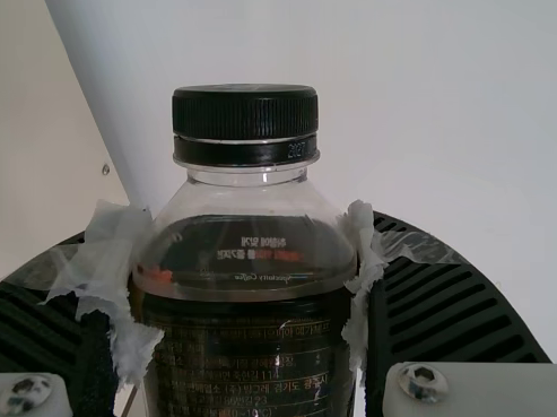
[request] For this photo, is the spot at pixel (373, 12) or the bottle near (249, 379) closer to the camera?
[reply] bottle near (249, 379)
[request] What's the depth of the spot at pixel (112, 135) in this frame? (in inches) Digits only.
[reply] 22.3
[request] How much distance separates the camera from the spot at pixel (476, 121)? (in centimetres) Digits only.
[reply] 46.2
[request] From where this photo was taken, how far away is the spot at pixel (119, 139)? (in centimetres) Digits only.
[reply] 57.4
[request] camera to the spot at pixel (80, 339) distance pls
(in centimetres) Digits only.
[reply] 8.2
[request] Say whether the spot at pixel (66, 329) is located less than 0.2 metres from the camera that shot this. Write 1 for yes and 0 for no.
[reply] 1
